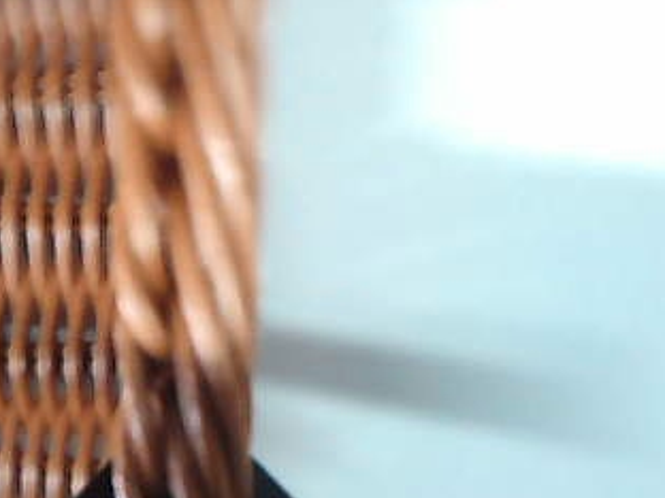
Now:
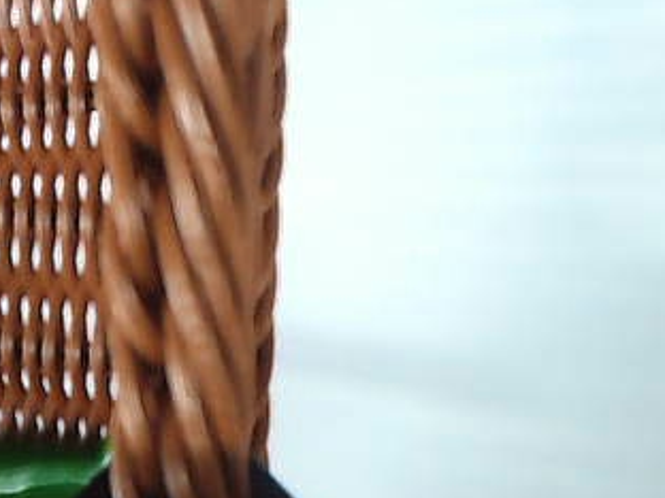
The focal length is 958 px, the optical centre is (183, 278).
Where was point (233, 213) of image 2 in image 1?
moved
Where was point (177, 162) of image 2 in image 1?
moved
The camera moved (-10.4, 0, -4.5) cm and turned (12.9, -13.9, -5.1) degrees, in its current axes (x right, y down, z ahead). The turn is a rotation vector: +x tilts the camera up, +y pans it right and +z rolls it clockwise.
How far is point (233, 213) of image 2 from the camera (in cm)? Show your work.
Same point in image 1: it moved, so can't triangulate
Estimated depth ≈ 9.8 cm
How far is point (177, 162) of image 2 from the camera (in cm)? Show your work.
Same point in image 1: it moved, so can't triangulate
Estimated depth ≈ 9.7 cm
